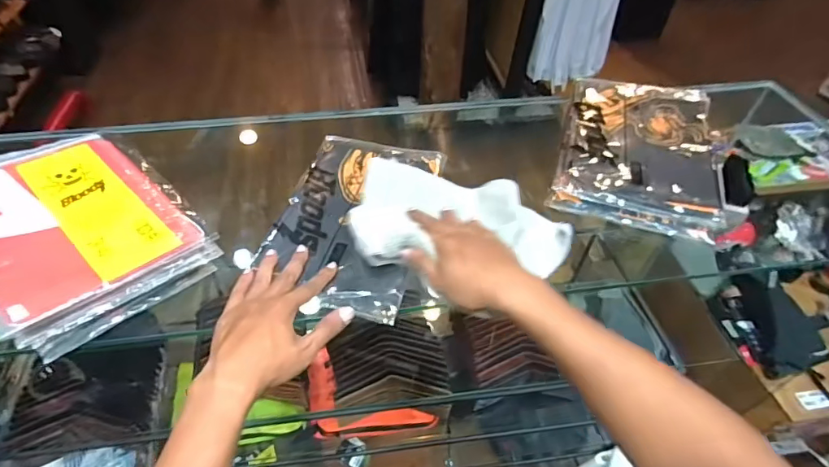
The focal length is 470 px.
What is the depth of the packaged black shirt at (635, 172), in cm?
66.9
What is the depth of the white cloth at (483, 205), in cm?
56.8
